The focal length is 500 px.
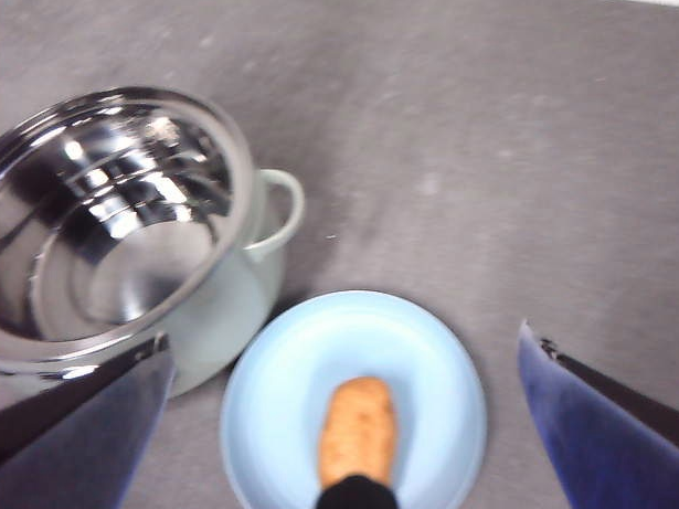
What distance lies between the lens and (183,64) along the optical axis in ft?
2.08

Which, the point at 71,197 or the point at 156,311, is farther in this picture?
the point at 71,197

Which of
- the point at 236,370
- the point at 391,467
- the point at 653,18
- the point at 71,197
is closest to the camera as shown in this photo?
the point at 391,467

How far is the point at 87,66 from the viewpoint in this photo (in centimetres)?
65.2

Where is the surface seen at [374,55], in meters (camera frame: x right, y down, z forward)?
(0.043, -0.242, 0.604)

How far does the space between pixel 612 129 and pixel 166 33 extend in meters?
0.56

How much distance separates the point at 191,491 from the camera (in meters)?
0.39

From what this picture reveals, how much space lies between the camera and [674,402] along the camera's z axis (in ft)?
1.25

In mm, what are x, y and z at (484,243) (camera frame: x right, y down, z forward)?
(136, -10, 467)

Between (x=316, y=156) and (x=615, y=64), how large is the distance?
35.1cm

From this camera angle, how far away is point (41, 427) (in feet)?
0.27

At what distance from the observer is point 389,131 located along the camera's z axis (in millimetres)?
544

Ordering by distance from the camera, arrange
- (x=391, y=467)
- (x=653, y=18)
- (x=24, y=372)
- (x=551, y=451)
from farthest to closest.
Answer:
(x=653, y=18) → (x=391, y=467) → (x=24, y=372) → (x=551, y=451)

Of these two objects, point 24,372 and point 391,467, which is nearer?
point 24,372

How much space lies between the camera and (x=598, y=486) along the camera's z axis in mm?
98

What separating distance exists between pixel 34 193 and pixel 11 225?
0.03 meters

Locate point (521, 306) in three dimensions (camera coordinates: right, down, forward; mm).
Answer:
(159, 45, 434)

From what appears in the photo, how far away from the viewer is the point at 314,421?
404 mm

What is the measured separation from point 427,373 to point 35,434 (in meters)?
0.36

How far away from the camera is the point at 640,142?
0.50 meters

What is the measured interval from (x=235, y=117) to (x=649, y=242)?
44.7 cm

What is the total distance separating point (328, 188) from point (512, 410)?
0.896 feet
